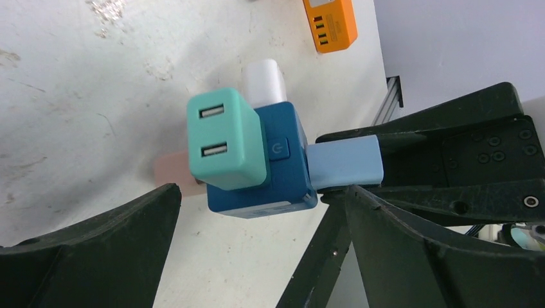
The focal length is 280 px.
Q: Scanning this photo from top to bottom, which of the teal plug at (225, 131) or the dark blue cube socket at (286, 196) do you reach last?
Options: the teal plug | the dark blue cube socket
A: the dark blue cube socket
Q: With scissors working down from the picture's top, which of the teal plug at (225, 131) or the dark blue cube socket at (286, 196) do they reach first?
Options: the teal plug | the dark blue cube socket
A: the teal plug
